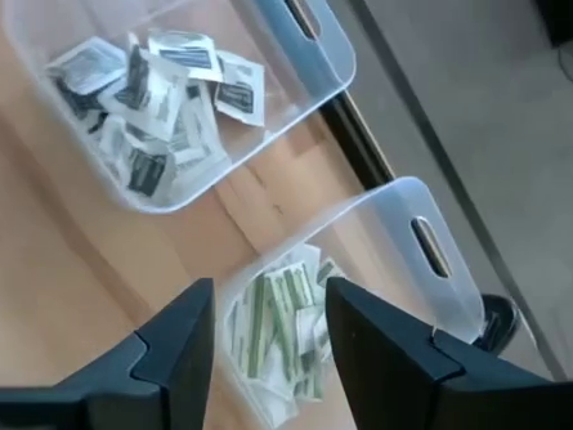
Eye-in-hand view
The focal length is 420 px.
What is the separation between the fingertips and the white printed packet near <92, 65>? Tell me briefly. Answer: My estimate: 23.8 centimetres.
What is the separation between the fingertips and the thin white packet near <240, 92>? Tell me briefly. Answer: My estimate: 25.9 centimetres.
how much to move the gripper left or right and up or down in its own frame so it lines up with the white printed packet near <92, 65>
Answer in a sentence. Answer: Move 10.9 centimetres to the left and 6.1 centimetres up.
